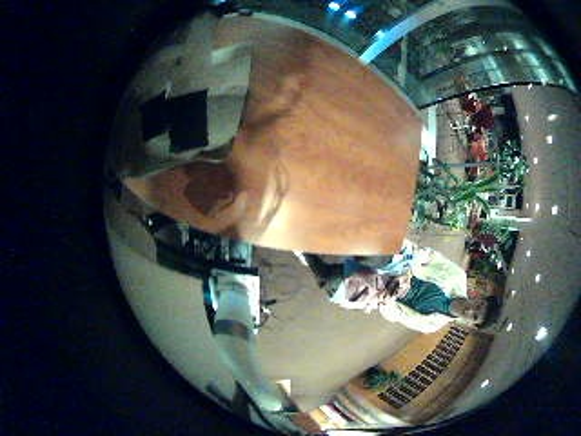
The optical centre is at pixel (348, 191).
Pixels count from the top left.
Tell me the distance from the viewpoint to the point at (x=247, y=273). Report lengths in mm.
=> Estimated at 269 millimetres.
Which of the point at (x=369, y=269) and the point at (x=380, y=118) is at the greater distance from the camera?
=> The point at (x=369, y=269) is further.
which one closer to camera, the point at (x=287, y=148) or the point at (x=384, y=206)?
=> I'd say the point at (x=287, y=148).
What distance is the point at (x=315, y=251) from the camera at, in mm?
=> Close to 310 millimetres.
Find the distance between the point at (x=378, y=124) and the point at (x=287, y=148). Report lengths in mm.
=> Just about 291 millimetres.
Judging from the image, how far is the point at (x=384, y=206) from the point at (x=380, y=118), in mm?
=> That's roughly 286 millimetres.
